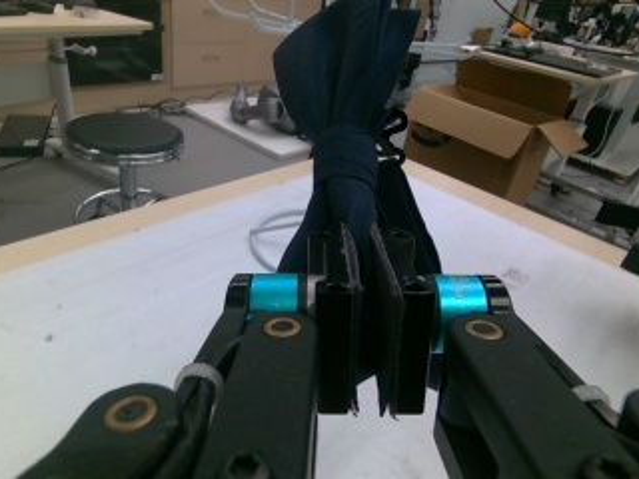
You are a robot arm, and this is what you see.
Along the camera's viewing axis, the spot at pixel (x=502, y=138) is 159 cm out.
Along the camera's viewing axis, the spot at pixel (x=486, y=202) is 66 cm out.
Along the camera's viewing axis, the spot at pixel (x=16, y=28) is 116 cm out.
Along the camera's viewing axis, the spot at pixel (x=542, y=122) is 176 cm out.
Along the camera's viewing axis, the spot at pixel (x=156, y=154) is 115 cm out.
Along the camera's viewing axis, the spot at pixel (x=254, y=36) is 306 cm out.
